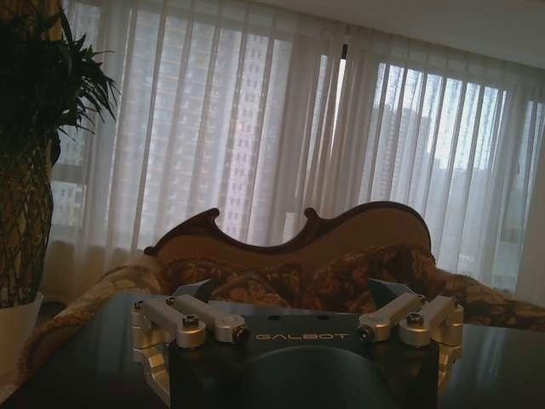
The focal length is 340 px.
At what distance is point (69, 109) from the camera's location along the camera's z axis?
1669 millimetres

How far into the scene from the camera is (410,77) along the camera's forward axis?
265.2cm

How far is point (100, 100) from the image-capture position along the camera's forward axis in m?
1.85

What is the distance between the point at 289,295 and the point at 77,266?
1605 mm

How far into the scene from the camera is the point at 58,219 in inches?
90.75

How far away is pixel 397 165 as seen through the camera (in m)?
2.68

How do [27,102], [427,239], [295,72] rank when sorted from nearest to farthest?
1. [27,102]
2. [427,239]
3. [295,72]

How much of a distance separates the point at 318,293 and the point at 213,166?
4.069ft

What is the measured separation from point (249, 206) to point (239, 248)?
26.29 inches

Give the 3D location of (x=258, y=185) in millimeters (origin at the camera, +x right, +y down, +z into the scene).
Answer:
(-113, -173, 2492)

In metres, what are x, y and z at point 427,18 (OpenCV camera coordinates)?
(0.959, -1.190, 2.077)

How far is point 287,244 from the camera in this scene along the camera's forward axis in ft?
6.44

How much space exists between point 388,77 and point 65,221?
2.63 m

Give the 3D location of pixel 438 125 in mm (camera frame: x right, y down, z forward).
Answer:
(1343, -674, 2708)

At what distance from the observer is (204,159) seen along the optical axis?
7.931 feet

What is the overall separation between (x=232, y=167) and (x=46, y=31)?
4.236 ft

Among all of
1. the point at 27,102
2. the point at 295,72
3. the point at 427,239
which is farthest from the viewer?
the point at 295,72

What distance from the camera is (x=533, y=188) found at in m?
2.29

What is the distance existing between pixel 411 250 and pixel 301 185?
39.86 inches

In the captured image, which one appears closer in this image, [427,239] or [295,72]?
[427,239]

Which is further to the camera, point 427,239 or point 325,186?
point 325,186

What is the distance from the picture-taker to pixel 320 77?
251.9 cm
